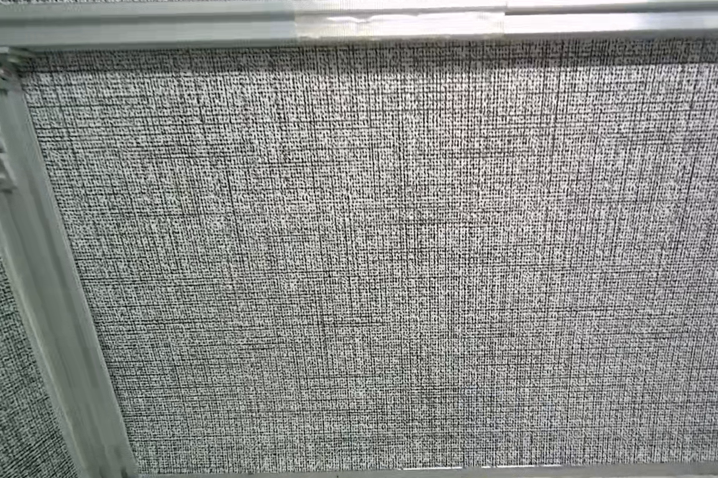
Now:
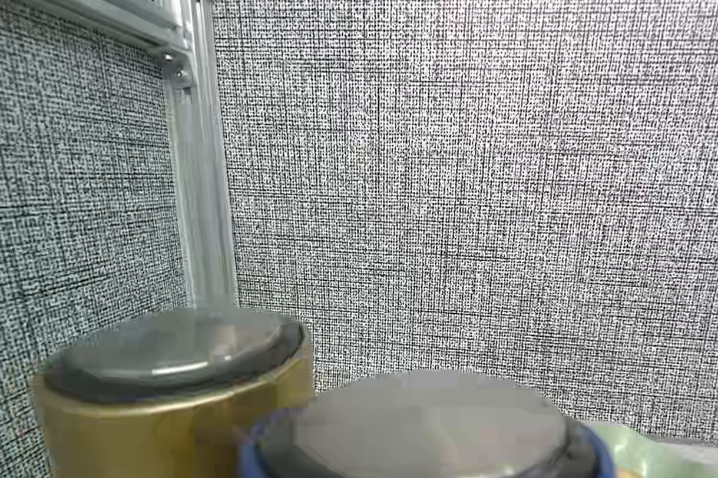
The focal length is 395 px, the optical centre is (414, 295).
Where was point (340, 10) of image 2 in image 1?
[172, 96]
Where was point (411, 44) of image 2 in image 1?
[253, 127]
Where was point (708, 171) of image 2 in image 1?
[554, 231]
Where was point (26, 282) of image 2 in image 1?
out of view
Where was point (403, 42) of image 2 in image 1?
[244, 125]
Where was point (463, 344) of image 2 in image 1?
[352, 404]
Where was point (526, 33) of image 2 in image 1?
[368, 113]
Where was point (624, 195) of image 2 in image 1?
[483, 257]
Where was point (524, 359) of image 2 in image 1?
[412, 412]
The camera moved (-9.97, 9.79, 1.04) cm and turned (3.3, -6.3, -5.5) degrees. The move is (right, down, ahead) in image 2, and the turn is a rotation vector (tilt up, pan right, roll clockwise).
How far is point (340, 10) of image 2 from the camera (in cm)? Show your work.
Match in image 1: (172, 96)
Lens distortion: small, but non-square pixels can throw off triangulation
Estimated depth ≈ 41.1 cm
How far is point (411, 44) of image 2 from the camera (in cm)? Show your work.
Match in image 1: (253, 127)
Lens distortion: small, but non-square pixels can throw off triangulation
Estimated depth ≈ 41.2 cm
